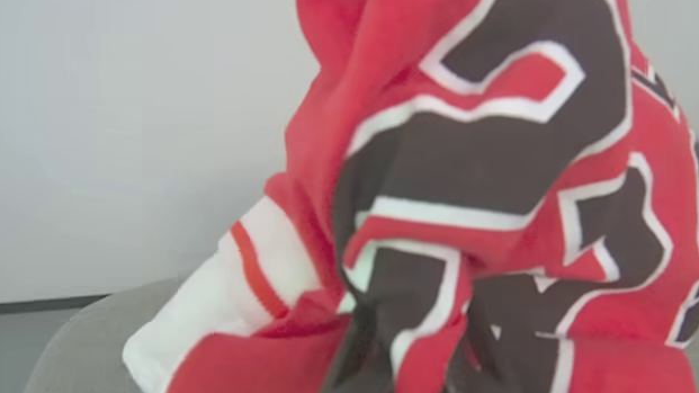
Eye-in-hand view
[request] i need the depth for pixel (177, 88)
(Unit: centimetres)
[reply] I'd estimate 54.0 cm.
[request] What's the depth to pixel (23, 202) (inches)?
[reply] That's 27.3 in.
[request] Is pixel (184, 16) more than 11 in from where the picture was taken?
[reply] Yes
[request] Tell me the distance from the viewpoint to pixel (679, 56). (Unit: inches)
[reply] Approximately 18.9 in.
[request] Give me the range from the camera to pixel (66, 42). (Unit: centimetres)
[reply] Its depth is about 49.6 cm.
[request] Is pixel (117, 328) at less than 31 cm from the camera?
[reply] No
